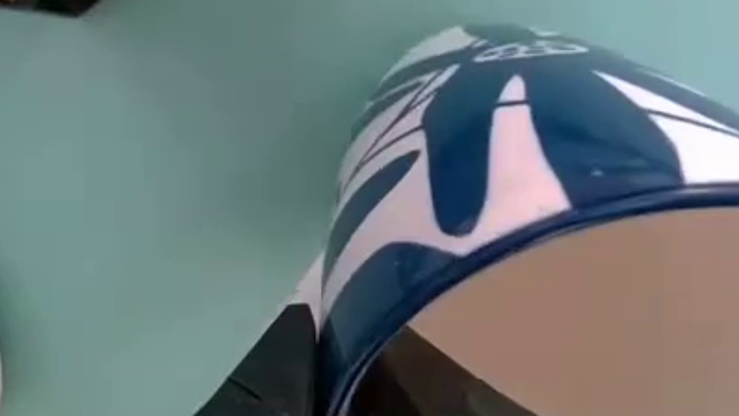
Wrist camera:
[request] Estimate depth: the spot at (654, 338).
Options: 4.8 in | 7.5 in
[reply] 4.8 in
[request] Estimate depth: the spot at (355, 331).
Options: 2.0 in | 4.8 in | 3.1 in
[reply] 3.1 in
[request] Estimate depth: the spot at (71, 305).
Options: 7.0 in | 15.3 in
[reply] 7.0 in
[request] Estimate depth: the spot at (595, 218).
Options: 1.7 in | 4.9 in | 2.8 in
[reply] 2.8 in
[request] Estimate depth: the spot at (117, 168).
Options: 13.0 in | 49.1 in | 6.7 in | 25.3 in
[reply] 6.7 in
[request] Estimate depth: the spot at (264, 220).
Options: 18.3 in | 11.3 in | 7.0 in | 4.3 in
[reply] 7.0 in
[request] distance camera the spot at (194, 355)
Options: 3.7 in | 14.6 in | 7.3 in
[reply] 7.3 in
